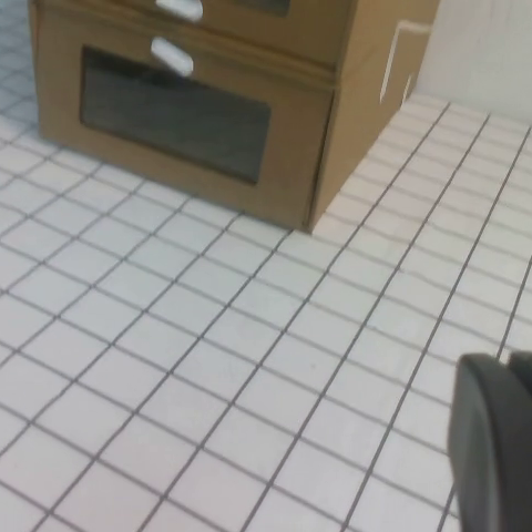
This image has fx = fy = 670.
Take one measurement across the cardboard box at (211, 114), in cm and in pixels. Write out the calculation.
True size ≈ 36.2 cm
Opposite edges: (40, 114), (392, 114)
Size in pixels = 392 − 40 = 352 px
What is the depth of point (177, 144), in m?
0.586
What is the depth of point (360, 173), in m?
0.665
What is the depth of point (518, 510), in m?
0.073
